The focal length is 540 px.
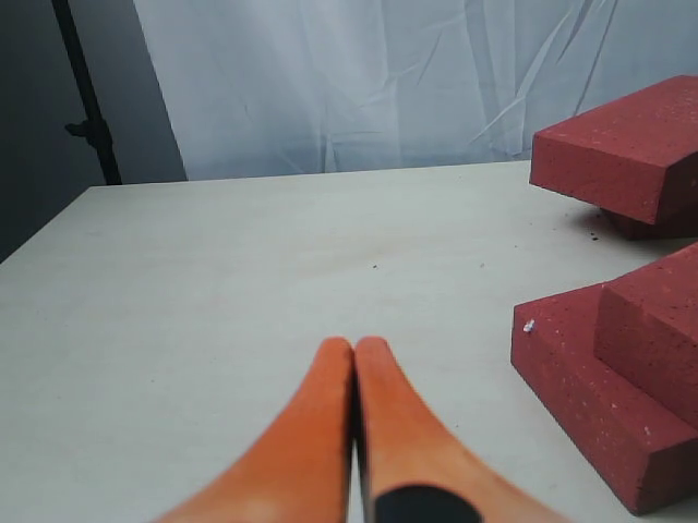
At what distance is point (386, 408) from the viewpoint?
8.6cm

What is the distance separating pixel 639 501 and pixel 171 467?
260 millimetres

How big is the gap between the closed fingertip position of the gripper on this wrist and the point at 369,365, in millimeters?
21

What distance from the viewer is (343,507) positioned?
0.062 metres

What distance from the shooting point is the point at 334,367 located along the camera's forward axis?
0.327ft

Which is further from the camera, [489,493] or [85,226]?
[85,226]

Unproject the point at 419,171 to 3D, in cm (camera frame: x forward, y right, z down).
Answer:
(68.9, 9.3, -8.4)

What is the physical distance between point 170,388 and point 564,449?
0.265 metres

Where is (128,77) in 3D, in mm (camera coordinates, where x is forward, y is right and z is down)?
(731, -295, -215)

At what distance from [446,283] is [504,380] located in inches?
4.72

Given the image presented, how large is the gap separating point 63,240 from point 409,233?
387 mm

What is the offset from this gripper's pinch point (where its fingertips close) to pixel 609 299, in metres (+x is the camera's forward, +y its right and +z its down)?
(0.165, 0.136, 0.001)

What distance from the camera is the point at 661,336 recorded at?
0.261m

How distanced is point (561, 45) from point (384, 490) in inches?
26.91

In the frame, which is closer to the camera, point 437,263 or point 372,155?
point 437,263

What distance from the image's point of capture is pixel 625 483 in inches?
10.86

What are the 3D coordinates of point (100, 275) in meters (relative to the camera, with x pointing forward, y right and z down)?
(0.536, -0.244, 0.038)

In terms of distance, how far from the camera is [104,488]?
321mm

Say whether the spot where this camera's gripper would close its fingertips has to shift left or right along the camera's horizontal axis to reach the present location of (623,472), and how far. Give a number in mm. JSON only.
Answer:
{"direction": "right", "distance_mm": 139}

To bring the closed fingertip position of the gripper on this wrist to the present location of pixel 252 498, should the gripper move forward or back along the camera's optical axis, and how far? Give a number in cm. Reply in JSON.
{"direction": "back", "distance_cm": 5.7}

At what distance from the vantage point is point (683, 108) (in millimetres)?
501

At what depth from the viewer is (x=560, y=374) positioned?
1.049 ft

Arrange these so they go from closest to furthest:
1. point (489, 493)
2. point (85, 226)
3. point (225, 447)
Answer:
point (489, 493)
point (225, 447)
point (85, 226)

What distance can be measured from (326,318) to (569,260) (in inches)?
8.84

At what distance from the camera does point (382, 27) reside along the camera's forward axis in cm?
64.6

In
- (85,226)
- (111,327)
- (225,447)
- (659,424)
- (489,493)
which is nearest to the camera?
(489,493)
